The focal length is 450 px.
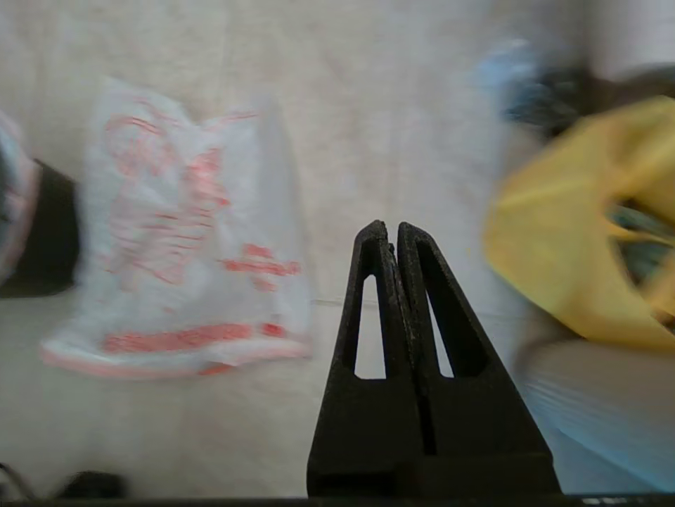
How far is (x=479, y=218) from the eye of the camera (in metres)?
0.76

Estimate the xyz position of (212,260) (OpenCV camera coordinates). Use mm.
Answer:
(-183, 11, 667)

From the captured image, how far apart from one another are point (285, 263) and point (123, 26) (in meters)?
0.52

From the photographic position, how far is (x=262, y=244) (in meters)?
0.70

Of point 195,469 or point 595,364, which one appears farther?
point 195,469

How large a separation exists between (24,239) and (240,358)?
0.32 metres

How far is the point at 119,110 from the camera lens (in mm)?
664

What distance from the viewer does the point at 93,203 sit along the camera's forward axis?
0.63 meters

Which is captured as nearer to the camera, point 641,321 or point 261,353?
point 641,321

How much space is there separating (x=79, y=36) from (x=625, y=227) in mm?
905

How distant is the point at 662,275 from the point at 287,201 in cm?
50.6

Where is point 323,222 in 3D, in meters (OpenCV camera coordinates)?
(-0.025, -0.052, 0.759)

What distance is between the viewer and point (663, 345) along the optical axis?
446 mm

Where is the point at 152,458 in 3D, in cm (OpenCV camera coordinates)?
(-29.1, 32.3, 71.5)

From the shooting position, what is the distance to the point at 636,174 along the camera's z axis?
18.16 inches

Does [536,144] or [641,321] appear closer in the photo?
[641,321]

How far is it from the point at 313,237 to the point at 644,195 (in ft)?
1.55

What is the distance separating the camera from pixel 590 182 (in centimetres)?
49.9

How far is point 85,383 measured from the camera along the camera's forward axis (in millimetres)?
727

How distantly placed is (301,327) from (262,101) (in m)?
0.39

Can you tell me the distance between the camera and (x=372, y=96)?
2.588 feet
